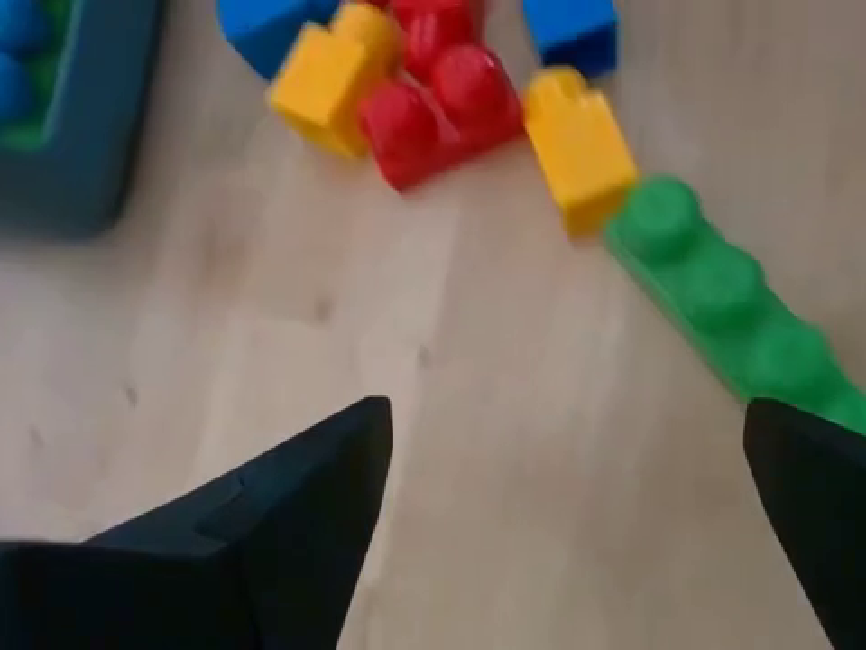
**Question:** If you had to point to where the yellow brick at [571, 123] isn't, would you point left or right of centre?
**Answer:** left

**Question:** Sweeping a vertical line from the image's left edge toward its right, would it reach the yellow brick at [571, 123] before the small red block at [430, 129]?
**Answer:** no

